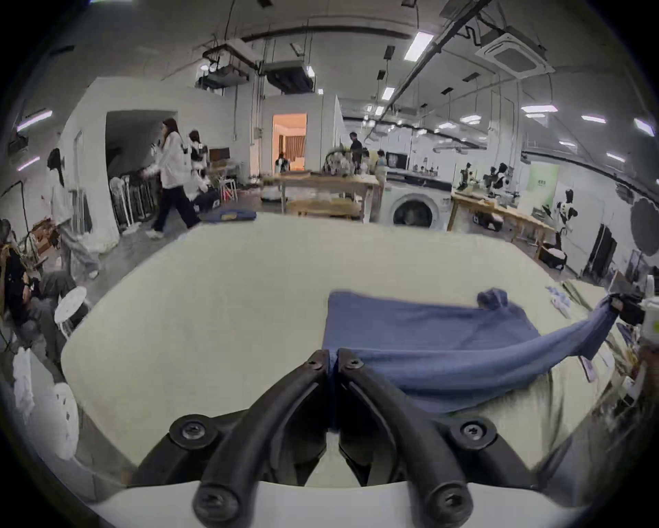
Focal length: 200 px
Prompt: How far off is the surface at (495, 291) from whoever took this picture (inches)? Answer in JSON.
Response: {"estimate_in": 18.1}

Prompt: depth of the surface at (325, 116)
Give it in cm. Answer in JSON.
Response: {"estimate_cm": 494.0}

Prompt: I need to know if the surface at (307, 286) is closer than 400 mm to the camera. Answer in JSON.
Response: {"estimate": false}

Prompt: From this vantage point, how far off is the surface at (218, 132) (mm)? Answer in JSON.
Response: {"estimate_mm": 4150}

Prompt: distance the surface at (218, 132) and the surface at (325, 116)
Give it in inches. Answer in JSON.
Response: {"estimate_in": 126.8}

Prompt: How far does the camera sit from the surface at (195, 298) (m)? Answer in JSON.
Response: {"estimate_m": 0.420}

